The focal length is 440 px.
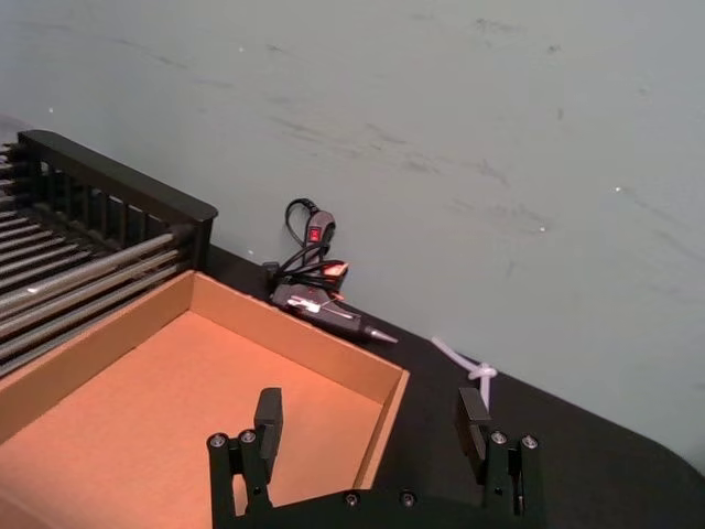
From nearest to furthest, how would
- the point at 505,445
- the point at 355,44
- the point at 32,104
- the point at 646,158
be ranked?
the point at 505,445 < the point at 646,158 < the point at 355,44 < the point at 32,104

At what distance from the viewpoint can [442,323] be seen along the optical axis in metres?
0.432

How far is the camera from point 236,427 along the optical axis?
29.1cm

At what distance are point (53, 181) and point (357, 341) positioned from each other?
0.323 meters

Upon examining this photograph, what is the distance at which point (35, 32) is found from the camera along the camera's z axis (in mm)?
481

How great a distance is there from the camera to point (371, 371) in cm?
34.1

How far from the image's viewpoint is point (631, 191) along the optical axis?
1.091ft

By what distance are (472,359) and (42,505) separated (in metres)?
0.351

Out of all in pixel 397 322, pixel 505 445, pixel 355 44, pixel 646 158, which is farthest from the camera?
pixel 397 322

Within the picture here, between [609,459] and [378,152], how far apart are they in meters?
0.333

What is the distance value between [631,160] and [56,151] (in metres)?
0.480

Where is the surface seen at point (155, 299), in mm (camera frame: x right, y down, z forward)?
(-151, 21, 326)

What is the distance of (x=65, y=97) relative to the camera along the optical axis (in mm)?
499

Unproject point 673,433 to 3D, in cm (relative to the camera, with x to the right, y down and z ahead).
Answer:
(29.3, 15.0, 39.5)

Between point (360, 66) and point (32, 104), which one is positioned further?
point (32, 104)

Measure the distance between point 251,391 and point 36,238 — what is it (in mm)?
253

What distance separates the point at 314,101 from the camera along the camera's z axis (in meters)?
0.394

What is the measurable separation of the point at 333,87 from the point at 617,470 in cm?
40.8

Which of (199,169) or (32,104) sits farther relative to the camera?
(32,104)

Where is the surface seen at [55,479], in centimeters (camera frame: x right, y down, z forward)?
(-16.1, 11.2, 23.1)

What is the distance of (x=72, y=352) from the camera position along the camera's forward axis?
10.38 inches

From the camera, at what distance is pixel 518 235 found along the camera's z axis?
1.228 feet
